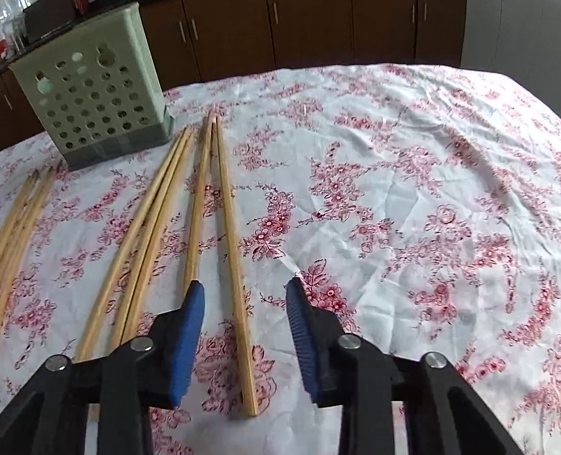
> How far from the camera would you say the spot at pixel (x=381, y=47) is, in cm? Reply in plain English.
Around 125.8 centimetres.
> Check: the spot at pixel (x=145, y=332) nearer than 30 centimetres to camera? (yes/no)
Yes
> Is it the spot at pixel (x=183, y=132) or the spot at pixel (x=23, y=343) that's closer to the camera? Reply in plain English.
That's the spot at pixel (x=23, y=343).
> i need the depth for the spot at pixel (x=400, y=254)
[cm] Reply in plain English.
It's roughly 17.0 centimetres from the lens.
